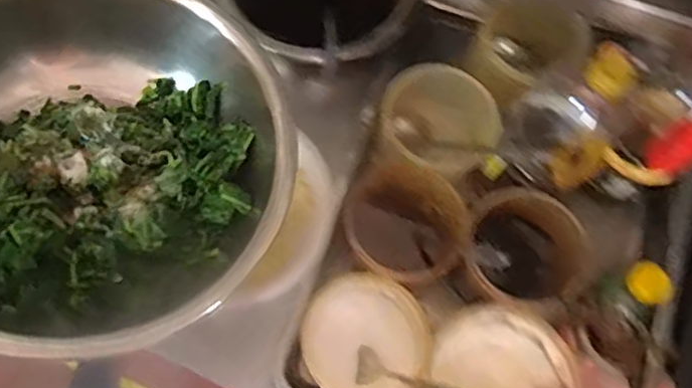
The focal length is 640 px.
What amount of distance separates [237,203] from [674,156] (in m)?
0.448

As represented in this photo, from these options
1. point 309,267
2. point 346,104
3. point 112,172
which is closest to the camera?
point 112,172

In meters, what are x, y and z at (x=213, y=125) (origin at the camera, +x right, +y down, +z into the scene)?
(-0.146, -0.076, 0.686)

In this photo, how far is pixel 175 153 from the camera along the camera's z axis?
0.655 metres

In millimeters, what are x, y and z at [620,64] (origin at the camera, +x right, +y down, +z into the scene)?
(247, -121, 616)

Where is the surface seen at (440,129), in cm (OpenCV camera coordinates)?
(11.3, -8.3, 81.2)

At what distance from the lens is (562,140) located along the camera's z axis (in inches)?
26.74

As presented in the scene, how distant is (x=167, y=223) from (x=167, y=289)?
0.067m

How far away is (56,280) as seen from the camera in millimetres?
573

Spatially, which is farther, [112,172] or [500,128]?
[500,128]

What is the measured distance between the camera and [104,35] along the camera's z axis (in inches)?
29.27

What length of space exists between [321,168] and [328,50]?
148 mm

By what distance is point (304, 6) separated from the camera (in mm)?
971

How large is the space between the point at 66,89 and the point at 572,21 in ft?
1.987

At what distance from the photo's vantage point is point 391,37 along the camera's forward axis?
2.704ft

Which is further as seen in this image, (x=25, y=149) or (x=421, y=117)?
(x=421, y=117)

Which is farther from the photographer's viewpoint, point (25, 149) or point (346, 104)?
point (346, 104)

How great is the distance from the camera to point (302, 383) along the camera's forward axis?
0.733m

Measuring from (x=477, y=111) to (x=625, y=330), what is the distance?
270 millimetres

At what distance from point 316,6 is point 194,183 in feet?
1.488

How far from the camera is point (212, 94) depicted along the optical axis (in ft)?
2.282

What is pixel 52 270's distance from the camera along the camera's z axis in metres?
0.570

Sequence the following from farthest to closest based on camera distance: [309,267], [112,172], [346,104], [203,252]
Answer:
[346,104] > [309,267] > [203,252] > [112,172]
